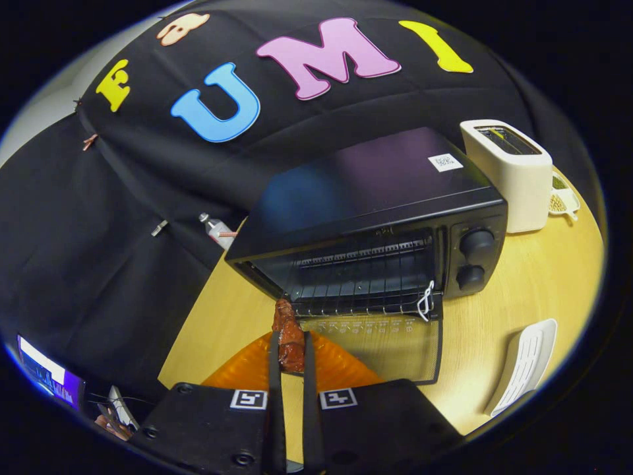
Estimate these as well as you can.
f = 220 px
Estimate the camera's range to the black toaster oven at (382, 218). 187 millimeters
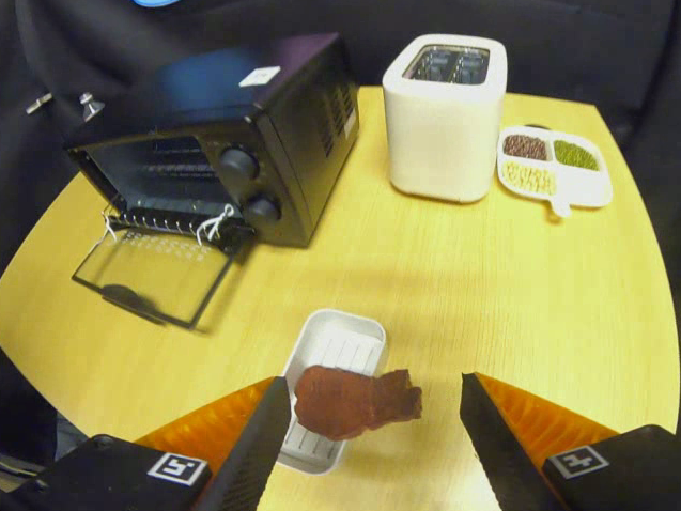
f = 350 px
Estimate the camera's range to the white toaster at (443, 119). 307 millimeters
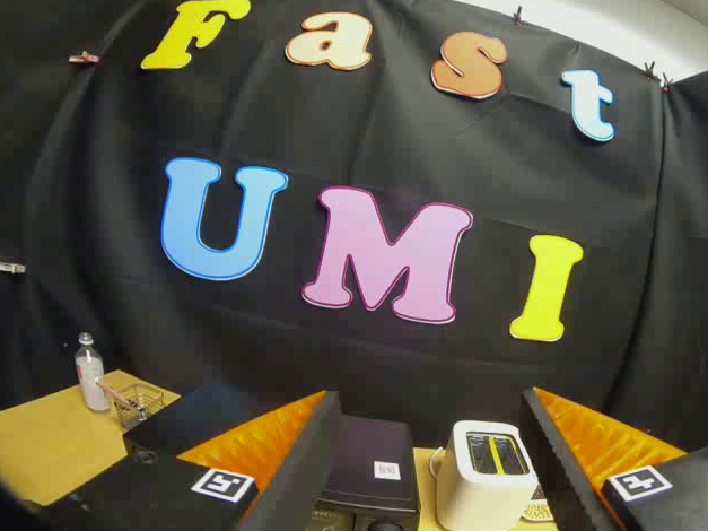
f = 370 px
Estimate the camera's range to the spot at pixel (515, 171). 836 millimeters
